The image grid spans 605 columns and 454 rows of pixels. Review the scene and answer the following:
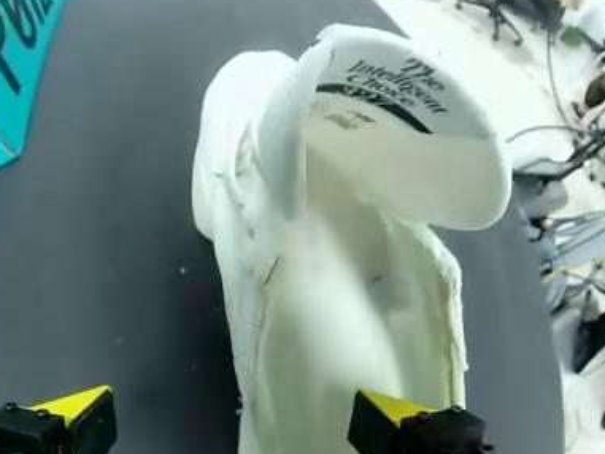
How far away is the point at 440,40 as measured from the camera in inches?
14.21

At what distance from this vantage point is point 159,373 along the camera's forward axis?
15.7cm

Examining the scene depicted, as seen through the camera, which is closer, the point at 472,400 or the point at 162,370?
the point at 162,370

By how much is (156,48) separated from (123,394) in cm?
28.4

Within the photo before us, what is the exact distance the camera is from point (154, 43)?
259 mm

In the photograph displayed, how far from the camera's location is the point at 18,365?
13.6 cm

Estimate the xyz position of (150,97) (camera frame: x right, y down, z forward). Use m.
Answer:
(-0.114, -0.105, 0.230)

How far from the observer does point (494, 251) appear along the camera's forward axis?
236 mm

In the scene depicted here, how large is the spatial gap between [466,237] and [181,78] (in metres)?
0.253

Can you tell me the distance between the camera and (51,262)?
167 mm

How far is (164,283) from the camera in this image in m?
0.178

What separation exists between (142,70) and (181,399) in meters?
0.256

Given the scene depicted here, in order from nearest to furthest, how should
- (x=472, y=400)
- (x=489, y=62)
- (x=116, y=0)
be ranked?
(x=472, y=400), (x=116, y=0), (x=489, y=62)

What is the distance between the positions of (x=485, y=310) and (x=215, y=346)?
0.618ft

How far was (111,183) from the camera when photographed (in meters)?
0.196

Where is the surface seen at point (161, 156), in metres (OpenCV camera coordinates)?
(-0.094, -0.050, 0.211)

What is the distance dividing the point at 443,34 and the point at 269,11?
9.41 inches

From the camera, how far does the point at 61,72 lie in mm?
231

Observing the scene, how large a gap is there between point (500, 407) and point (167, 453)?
22.8cm

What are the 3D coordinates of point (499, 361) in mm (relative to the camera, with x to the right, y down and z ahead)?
(150, 90, 202)

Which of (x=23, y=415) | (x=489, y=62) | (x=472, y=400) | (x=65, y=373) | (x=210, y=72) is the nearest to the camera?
(x=23, y=415)

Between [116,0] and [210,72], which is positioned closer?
[210,72]

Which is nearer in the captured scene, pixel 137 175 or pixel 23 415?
pixel 23 415
